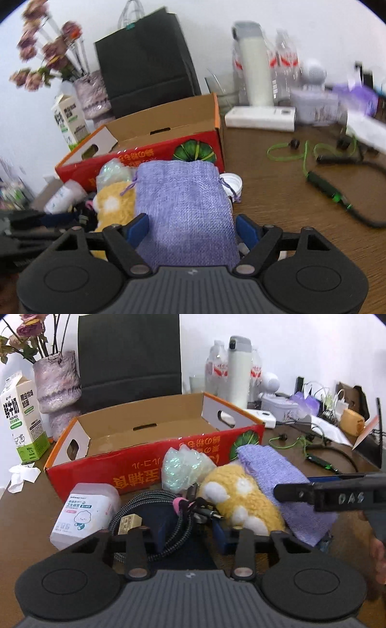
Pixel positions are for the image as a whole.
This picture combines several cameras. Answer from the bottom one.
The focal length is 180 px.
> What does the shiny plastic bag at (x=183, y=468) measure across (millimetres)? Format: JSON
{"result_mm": 56}
